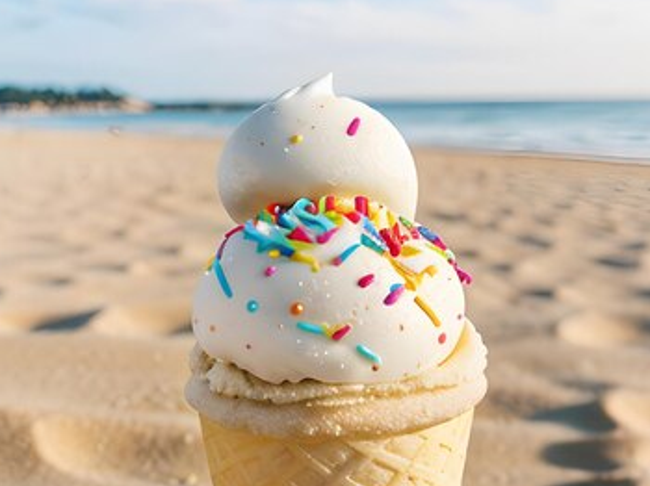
The real width of the soft serve swirl near (324, 253) is roughly 2.9 in.
From one end to the other, the white ice cream scoop near (314, 154) is roughly 1.9 in.
